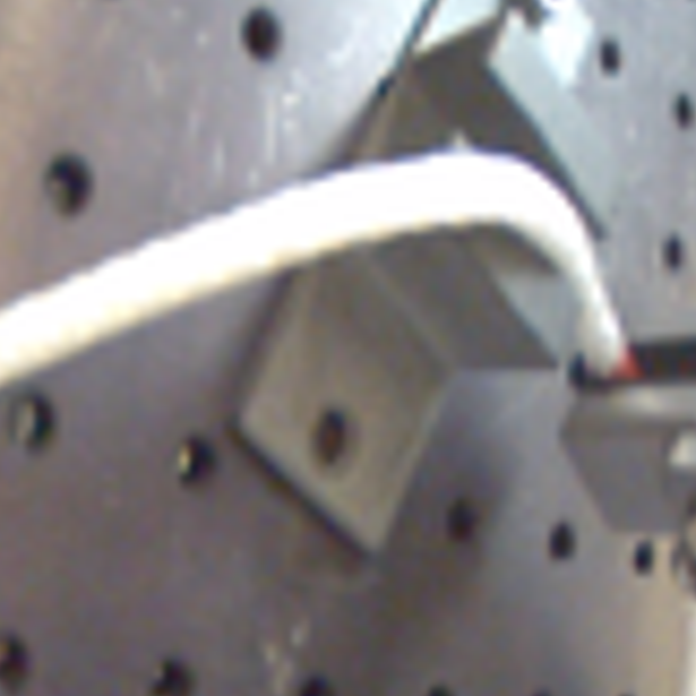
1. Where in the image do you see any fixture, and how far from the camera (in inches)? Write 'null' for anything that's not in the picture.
(390, 356), 5 inches
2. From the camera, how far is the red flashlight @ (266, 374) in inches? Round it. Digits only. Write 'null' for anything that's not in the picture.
null
